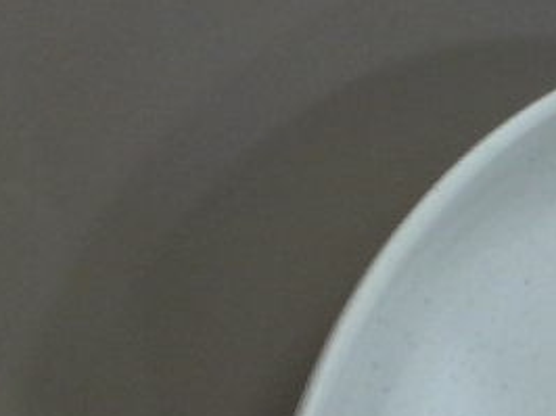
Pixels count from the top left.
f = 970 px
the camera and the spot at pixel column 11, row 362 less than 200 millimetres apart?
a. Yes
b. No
a.

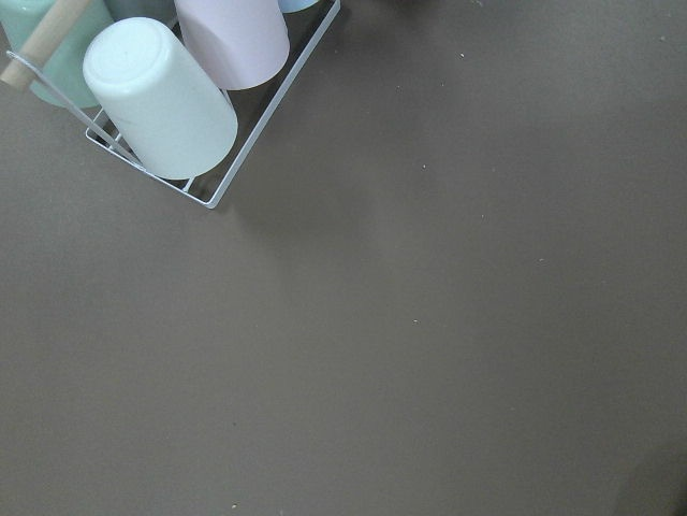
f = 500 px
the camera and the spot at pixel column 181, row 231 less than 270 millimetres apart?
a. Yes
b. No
b.

